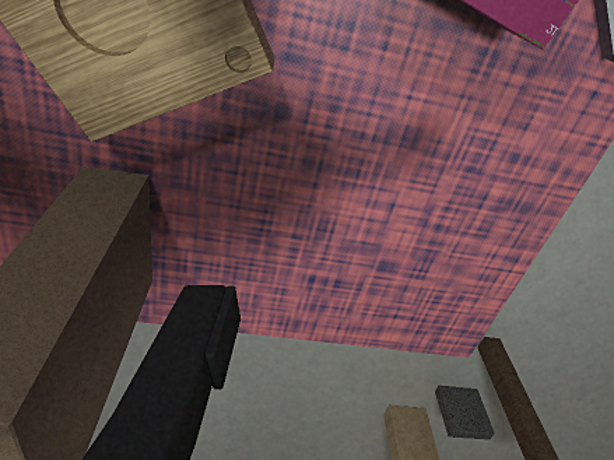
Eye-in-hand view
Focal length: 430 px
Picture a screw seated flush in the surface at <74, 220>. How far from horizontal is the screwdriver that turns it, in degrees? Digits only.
0
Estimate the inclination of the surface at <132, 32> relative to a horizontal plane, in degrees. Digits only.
0
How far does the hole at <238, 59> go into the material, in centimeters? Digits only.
0.5
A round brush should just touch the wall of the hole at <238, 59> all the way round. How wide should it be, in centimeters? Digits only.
1.3
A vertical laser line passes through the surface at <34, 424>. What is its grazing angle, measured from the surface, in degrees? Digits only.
0
